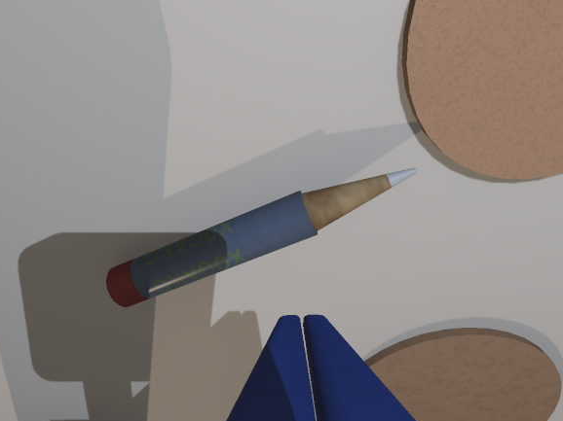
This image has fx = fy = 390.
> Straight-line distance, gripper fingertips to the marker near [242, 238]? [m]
0.039 meters.
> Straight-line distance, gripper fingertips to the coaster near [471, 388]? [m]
0.130 meters.
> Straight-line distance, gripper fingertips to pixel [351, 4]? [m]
0.082 meters.
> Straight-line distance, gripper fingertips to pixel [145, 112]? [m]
0.075 meters.
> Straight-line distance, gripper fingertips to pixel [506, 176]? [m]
0.083 meters.
